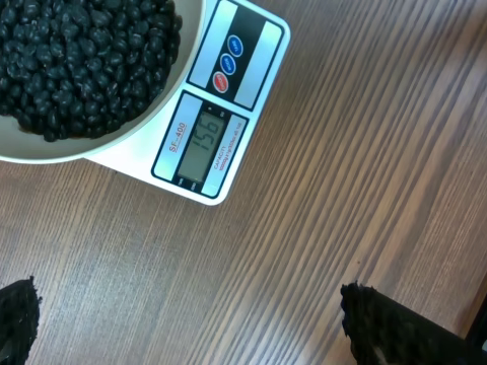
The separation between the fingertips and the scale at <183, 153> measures 6.5 inches.
